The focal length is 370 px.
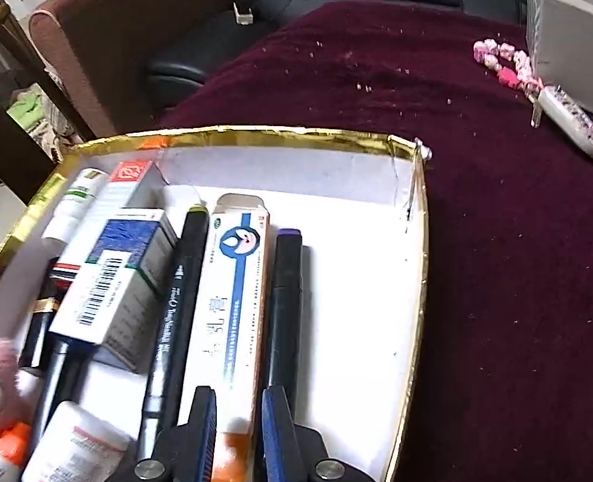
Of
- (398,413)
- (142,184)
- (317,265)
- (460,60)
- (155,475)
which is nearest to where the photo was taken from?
(155,475)

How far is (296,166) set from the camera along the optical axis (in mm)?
208

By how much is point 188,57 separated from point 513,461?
49.76 inches

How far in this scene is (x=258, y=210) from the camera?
0.19 m

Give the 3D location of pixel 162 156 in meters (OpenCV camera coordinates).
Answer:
(-0.084, -0.056, 0.224)

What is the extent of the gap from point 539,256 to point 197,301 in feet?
0.59

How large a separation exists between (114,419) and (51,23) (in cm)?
114.5

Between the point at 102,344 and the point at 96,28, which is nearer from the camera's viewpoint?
the point at 102,344

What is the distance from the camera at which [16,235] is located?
0.19 meters

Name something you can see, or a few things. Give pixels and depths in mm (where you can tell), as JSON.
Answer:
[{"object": "blue-and-white box", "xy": [234, 295], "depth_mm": 159}, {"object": "gold-rimmed white tray", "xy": [412, 295]}, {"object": "purple-tipped black marker", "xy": [282, 331], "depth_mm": 150}, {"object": "white stick", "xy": [558, 101]}]

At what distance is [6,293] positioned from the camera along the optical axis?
17.8cm

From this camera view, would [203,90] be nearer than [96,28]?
Yes

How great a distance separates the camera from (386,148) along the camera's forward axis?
0.19 metres

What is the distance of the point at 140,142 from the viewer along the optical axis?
223 mm

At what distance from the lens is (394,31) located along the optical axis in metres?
0.38

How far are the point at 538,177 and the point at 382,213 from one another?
0.12 m

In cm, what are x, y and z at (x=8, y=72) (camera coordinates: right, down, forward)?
(-216.0, -149.3, 209.6)

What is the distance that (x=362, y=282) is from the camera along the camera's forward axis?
177mm
